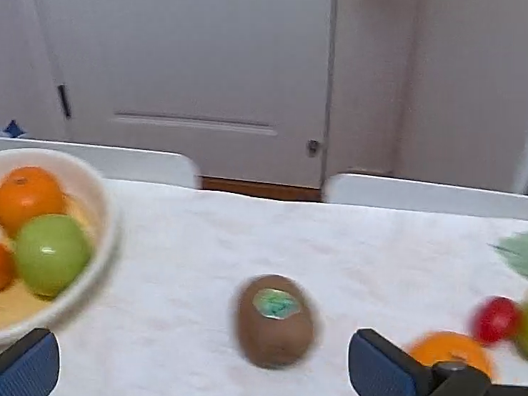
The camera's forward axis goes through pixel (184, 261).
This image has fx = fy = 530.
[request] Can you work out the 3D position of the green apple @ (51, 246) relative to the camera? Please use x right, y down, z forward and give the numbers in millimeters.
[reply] (-96, 23, 338)
